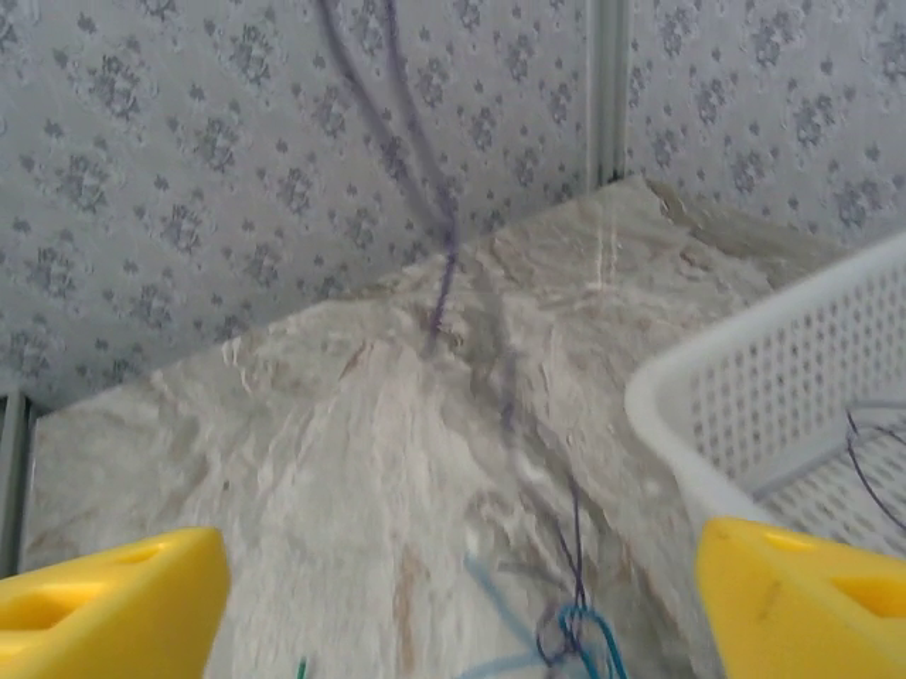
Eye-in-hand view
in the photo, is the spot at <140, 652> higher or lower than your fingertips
Lower.

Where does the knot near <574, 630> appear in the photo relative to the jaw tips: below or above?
Below.

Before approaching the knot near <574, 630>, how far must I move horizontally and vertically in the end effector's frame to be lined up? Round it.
Right by 0.06 m / down by 0.18 m.

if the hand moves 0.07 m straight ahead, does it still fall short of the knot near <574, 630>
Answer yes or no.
Yes.

